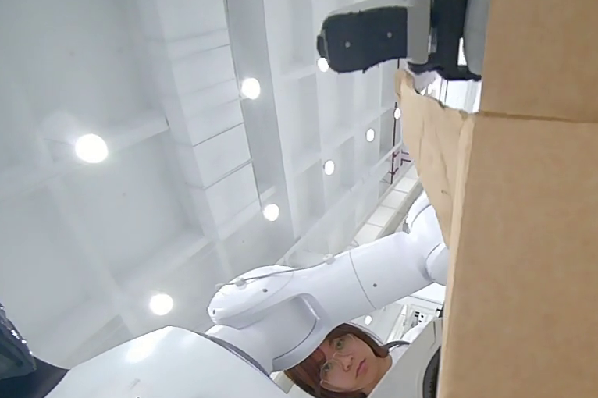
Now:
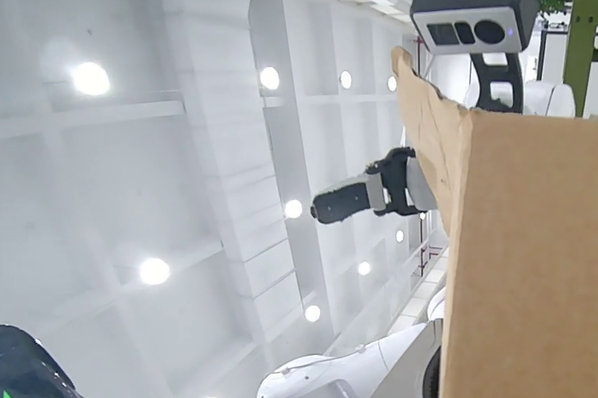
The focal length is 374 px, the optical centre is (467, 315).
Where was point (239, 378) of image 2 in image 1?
[190, 275]
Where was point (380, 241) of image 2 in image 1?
[348, 139]
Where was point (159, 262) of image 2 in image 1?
[96, 138]
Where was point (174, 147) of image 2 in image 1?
[112, 0]
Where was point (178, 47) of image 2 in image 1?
out of view
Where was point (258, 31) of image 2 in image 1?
out of view
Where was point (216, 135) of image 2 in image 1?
out of view
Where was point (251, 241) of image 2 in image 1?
[202, 122]
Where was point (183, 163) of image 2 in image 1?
[122, 20]
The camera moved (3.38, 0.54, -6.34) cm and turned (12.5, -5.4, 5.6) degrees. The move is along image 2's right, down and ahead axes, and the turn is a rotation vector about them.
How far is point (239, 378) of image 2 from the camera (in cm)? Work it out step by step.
Same point in image 1: (190, 275)
Lens distortion: too large to triangulate
Estimated depth ≈ 440.6 cm
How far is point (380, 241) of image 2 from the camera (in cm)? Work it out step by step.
Same point in image 1: (348, 139)
Lens distortion: small
Corrected for the turn = (348, 139) rotated by (-12.5, 5.4, -5.6) degrees = (381, 243)
Disparity in y = 243 − 241 = 2 px, too small to triangulate
Estimated depth ≈ 671.9 cm
